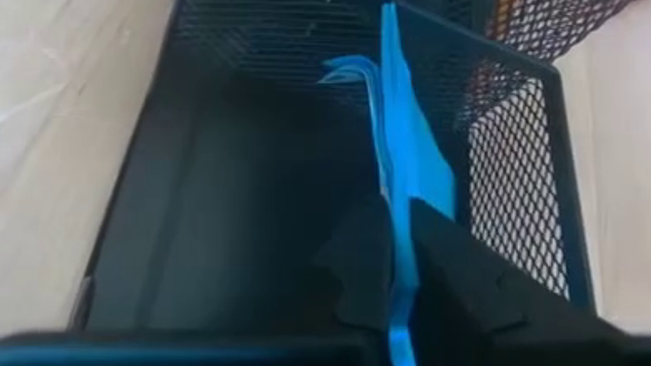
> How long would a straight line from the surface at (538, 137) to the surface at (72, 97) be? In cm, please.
12.5
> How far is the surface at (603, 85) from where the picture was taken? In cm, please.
25.2
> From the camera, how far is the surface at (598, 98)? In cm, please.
24.6
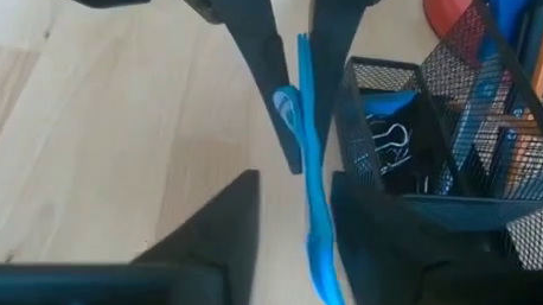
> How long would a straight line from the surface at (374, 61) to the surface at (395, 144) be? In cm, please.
6.1
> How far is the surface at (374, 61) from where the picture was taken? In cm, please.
26.1
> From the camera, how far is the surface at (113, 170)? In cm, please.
21.5
